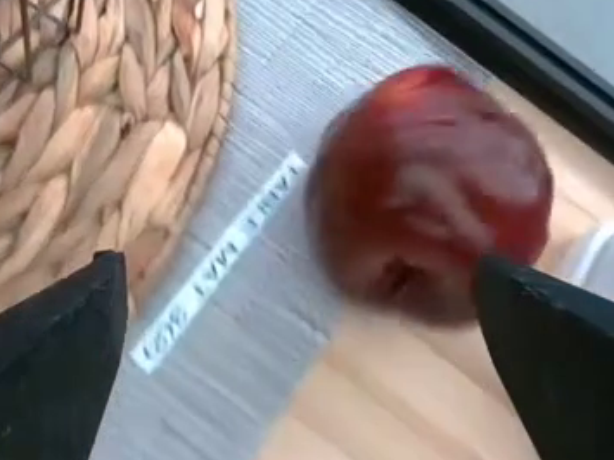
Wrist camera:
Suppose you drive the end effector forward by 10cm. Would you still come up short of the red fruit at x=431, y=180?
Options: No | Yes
No

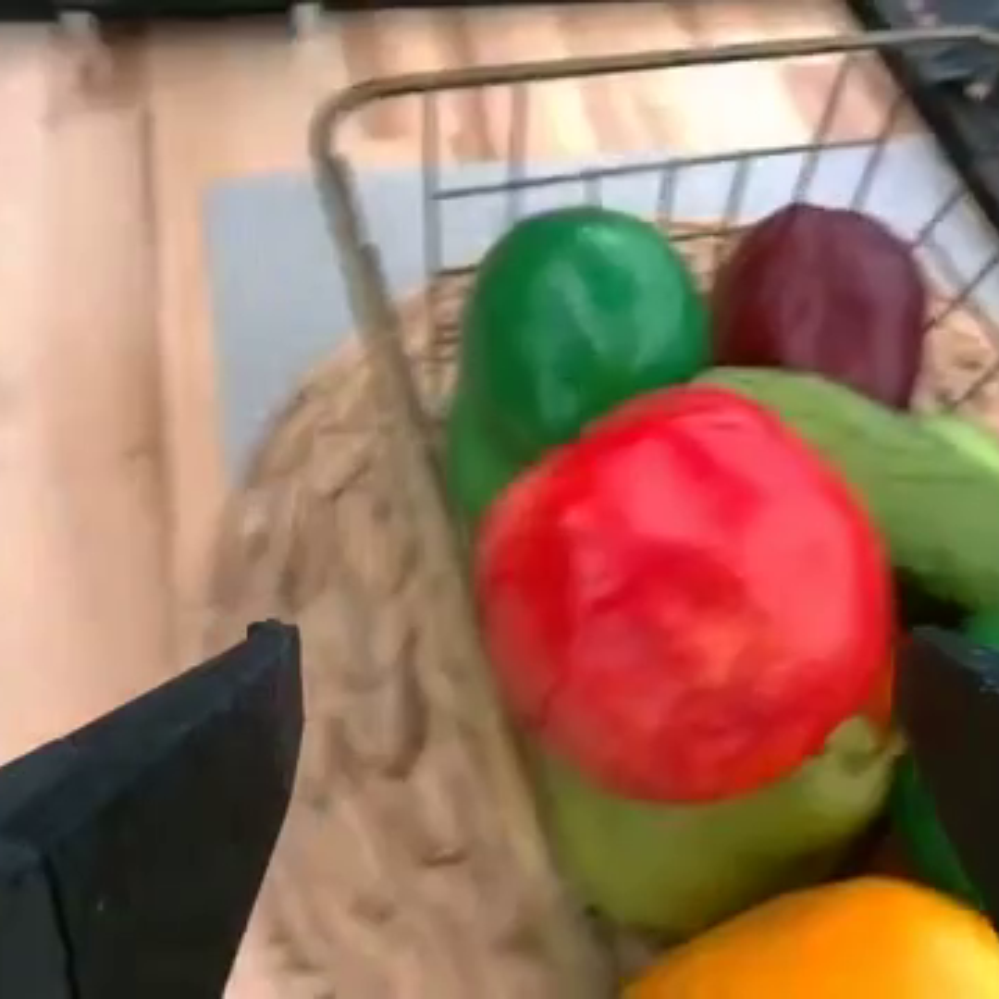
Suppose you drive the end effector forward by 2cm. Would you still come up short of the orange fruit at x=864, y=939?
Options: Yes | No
Yes

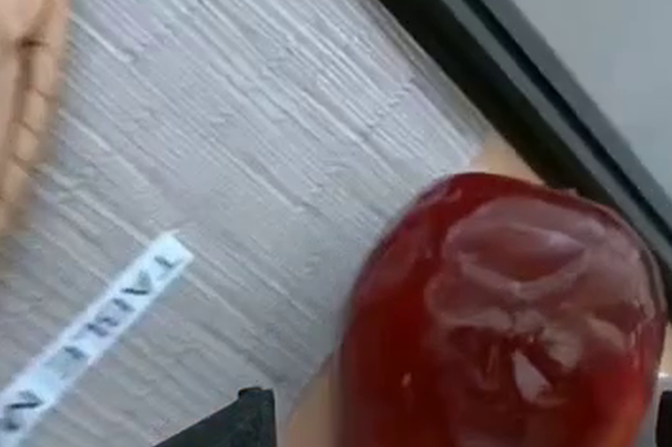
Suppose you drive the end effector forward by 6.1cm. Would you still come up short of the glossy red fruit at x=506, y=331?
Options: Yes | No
No

